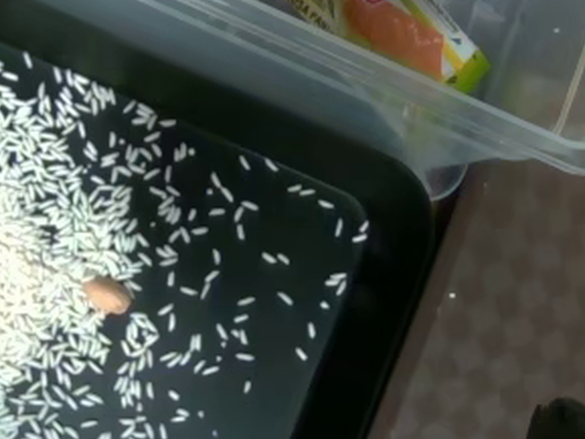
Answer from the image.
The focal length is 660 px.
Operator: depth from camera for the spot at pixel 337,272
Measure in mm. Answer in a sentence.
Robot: The distance from the camera to the spot at pixel 337,272 is 271 mm.
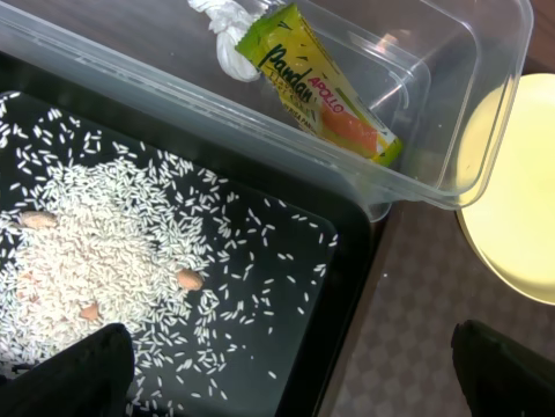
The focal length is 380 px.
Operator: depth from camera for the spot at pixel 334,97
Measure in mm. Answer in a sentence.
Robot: The distance from the camera to the spot at pixel 334,97 is 256 mm.
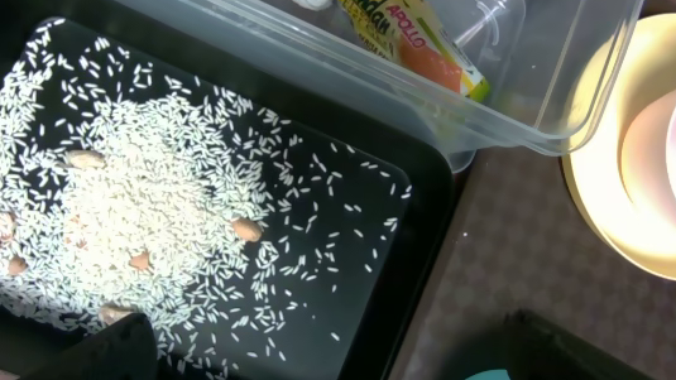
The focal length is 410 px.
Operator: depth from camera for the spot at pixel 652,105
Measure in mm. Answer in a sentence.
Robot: The distance from the camera to the spot at pixel 652,105 is 293 mm.
